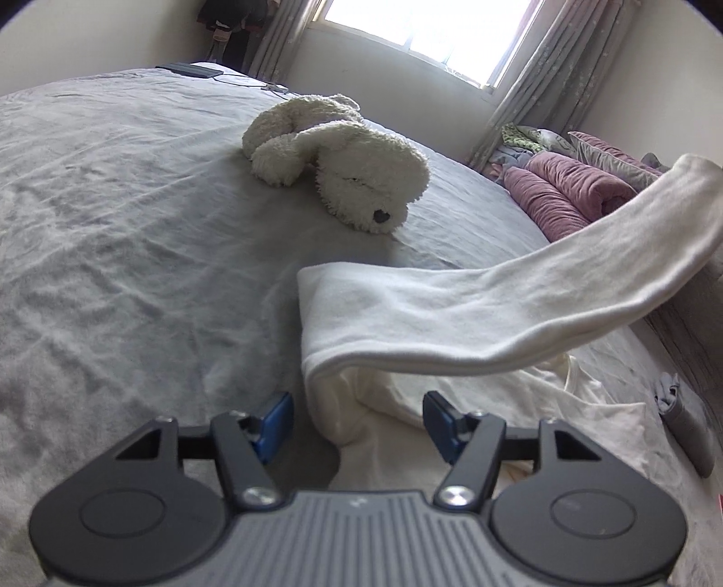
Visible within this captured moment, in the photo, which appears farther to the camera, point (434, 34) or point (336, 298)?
point (434, 34)

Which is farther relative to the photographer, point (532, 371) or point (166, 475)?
point (532, 371)

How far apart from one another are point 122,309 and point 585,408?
40.2 cm

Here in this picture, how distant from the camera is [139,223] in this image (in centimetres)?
21.8

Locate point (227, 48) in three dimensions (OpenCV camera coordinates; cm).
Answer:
(-89.4, -185.5, 163.5)

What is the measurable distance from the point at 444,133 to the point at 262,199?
2.197m

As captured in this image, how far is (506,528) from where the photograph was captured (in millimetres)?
49

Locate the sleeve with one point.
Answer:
(564, 307)

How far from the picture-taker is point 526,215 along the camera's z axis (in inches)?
40.06

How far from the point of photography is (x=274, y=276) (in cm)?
24.2

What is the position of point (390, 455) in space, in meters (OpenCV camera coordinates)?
(0.016, 0.068, 0.160)

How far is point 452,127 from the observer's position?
79.22 inches

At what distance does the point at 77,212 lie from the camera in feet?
0.646

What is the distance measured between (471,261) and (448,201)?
0.273 metres

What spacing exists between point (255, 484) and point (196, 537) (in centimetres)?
1.9

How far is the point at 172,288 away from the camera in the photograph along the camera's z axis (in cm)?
19.1

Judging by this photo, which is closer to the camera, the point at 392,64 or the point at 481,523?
the point at 481,523

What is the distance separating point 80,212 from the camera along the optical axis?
0.198 m
